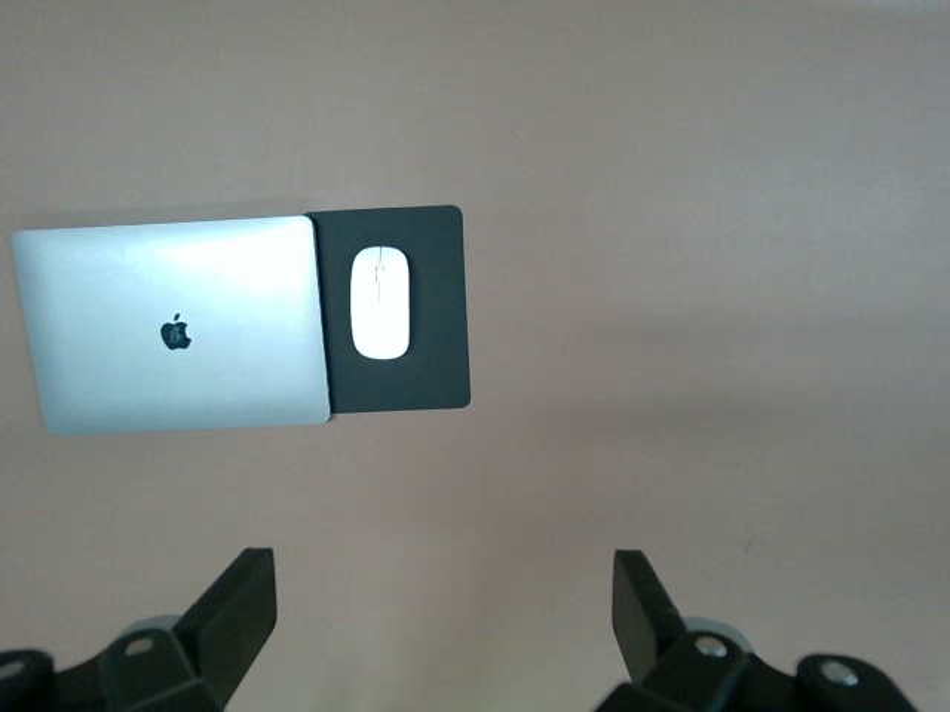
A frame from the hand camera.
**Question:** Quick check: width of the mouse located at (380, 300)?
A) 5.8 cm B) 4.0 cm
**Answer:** A

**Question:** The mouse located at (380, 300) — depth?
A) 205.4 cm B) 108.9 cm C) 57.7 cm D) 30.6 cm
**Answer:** C

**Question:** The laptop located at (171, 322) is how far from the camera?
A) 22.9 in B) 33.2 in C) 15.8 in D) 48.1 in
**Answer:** A

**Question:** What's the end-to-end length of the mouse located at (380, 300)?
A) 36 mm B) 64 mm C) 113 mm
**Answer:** C

